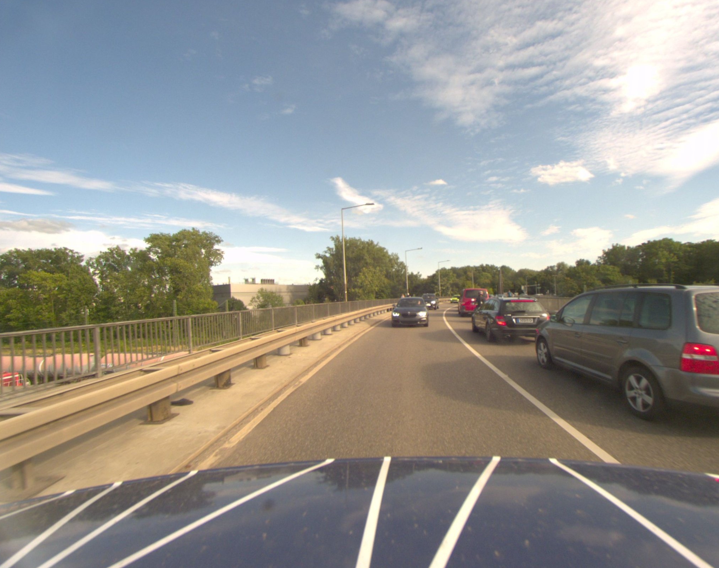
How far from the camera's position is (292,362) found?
25.4ft

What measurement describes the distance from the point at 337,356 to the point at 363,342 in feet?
8.97

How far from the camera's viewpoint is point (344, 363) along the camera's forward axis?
7.72m

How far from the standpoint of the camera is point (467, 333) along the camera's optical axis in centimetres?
1297

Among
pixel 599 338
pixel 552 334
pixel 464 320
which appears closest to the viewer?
pixel 599 338

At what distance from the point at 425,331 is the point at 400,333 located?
123 centimetres

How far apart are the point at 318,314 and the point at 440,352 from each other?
11078 millimetres

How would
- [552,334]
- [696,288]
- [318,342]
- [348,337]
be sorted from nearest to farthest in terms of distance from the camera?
[552,334]
[318,342]
[348,337]
[696,288]

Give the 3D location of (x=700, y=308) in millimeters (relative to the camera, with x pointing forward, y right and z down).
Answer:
(3046, 3559, 251)

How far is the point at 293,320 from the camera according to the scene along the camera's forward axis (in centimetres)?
1568

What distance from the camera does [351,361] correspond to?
805cm

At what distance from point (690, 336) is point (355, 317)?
1280 centimetres

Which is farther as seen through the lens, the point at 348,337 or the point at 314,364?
the point at 348,337

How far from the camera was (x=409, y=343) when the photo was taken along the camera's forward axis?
1066cm

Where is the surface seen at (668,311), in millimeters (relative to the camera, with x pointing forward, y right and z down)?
(3268, 3433, 302)

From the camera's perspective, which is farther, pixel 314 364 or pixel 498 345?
pixel 498 345

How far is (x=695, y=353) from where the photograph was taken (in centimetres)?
288

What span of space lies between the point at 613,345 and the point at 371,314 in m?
15.3

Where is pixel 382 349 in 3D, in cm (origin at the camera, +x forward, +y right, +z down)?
(961, 72, 196)

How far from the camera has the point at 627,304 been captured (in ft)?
13.1

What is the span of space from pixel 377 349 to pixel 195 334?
499 cm

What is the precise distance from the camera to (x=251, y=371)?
640 cm

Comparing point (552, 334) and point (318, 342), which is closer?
point (552, 334)
